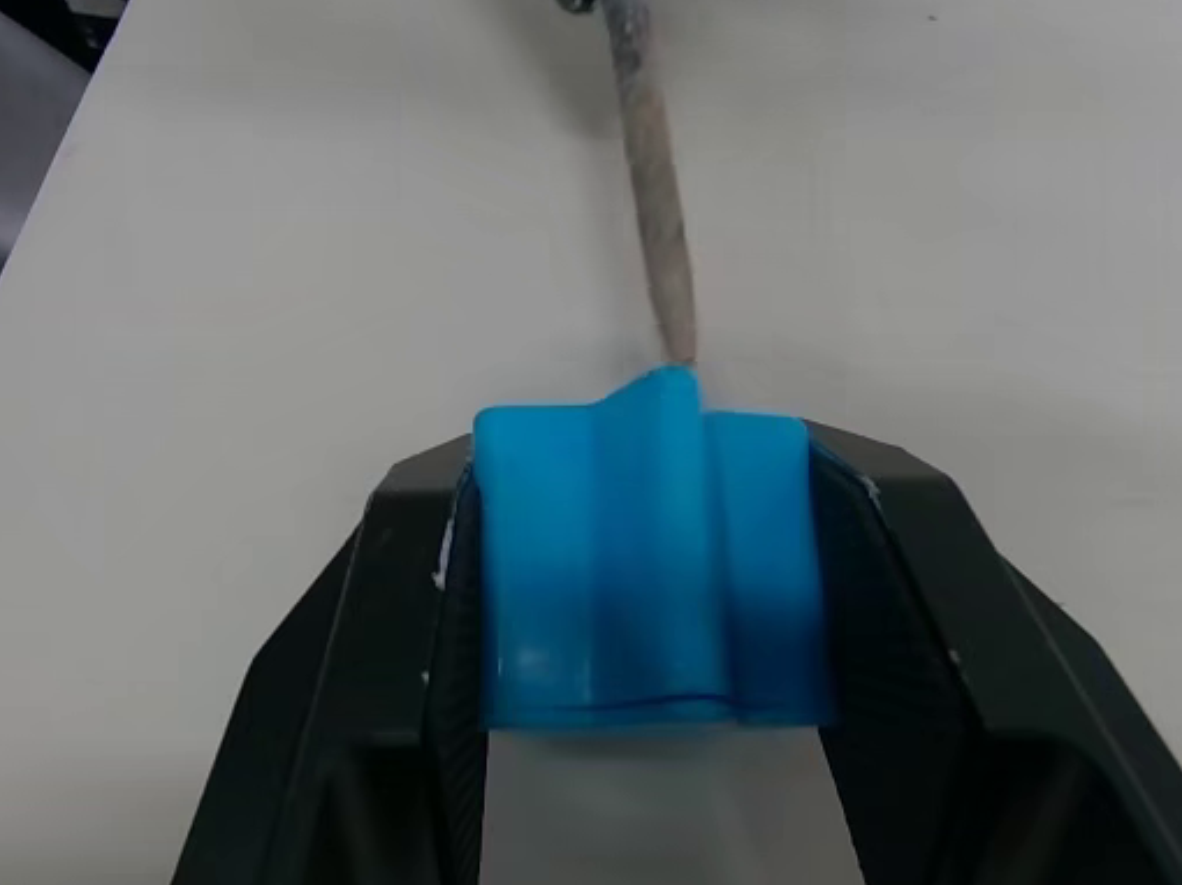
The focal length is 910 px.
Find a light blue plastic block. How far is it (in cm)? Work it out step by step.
Pixel: (650, 547)
Edges: (642, 379), (659, 724)
Span in the image = sqrt((659 - 642)**2 + (724 - 379)**2) = 345 px
Physical span ~ 2.9 cm
Depth = focal length * physical span / span in the image = 910 * 2.9 / 345 = 7.6 cm
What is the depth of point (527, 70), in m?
0.127
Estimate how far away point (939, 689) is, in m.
0.061
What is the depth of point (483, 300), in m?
0.112
